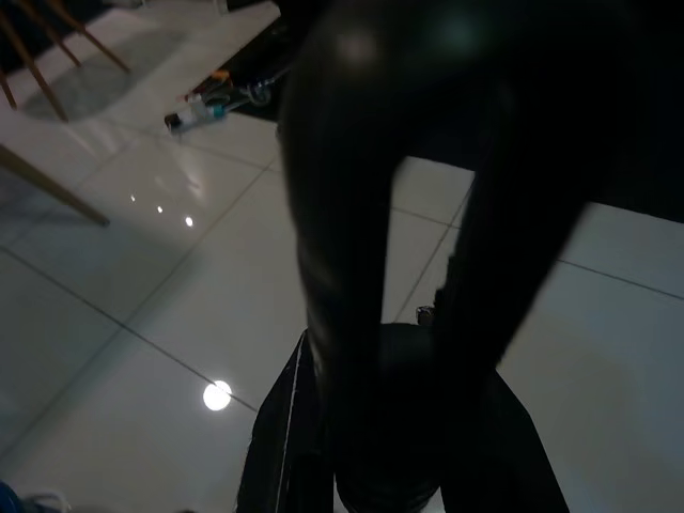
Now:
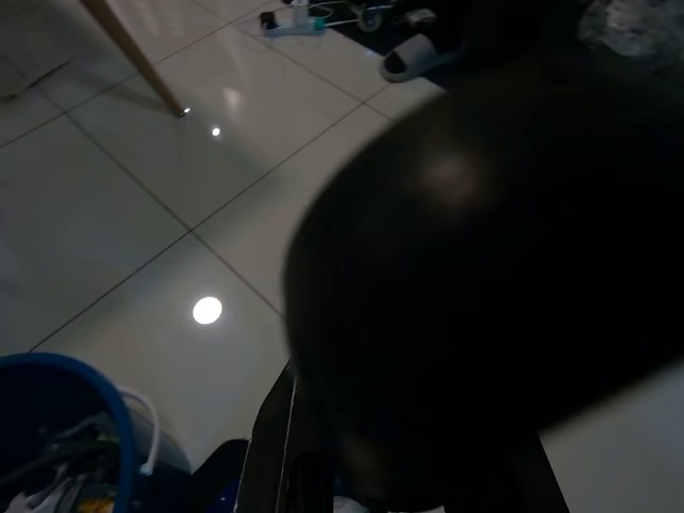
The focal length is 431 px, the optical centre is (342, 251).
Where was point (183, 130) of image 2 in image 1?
[109, 236]
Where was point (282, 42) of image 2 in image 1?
[189, 135]
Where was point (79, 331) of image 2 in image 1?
[31, 447]
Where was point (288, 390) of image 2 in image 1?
on the gripper
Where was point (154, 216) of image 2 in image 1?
[90, 321]
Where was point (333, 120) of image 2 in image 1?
[240, 191]
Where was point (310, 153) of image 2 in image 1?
[223, 226]
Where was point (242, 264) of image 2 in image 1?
[172, 344]
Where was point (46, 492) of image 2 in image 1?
out of view
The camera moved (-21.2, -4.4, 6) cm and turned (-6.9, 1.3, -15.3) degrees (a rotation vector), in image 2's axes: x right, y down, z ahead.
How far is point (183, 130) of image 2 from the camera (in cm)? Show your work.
Match in image 1: (109, 236)
Lens distortion: small
Corrected for the turn = (109, 236) rotated by (6.9, -1.3, 15.3) degrees = (111, 119)
Shift in x = 111 - 183 = -72 px
Pixels from centre = 111 - 342 = -231 px
Depth = (focal length × move right - pixels from centre × move ahead) / shift = (431 × (-21.2) - (-231) × 6) / (-72) = (-9137.2 - (-1386)) / (-72) = -7751.2 / (-72) = 107.7 cm
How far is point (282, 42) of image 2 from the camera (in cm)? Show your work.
Match in image 1: (189, 135)
Lens distortion: small
Corrected for the turn = (189, 135) rotated by (6.9, -1.3, 15.3) degrees = (216, 36)
Shift in x = 216 - 282 = -66 px
Pixels from centre = 216 - 342 = -126 px
Depth = (focal length × move right - pixels from centre × move ahead) / shift = (431 × (-21.2) - (-126) × 6) / (-66) = (-9137.2 - (-756)) / (-66) = -8381.2 / (-66) = 127.0 cm
